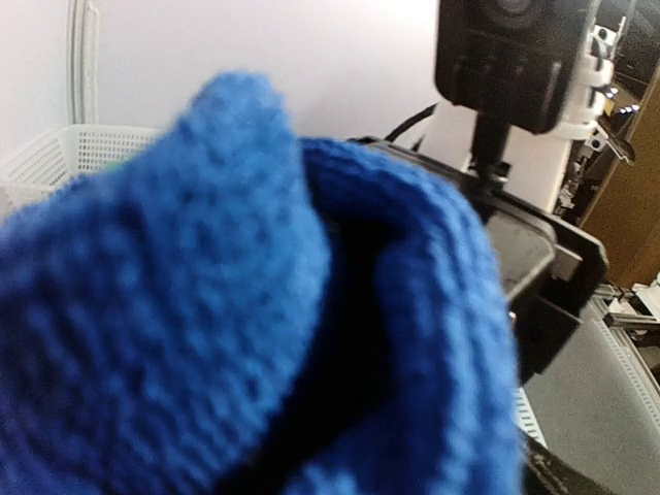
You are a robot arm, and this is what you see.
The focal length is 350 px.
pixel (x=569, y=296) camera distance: 9 centimeters
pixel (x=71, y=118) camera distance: 56 centimeters
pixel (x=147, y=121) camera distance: 63 centimeters
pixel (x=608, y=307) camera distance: 68 centimeters
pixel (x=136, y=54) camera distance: 54 centimeters
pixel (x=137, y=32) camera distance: 51 centimeters
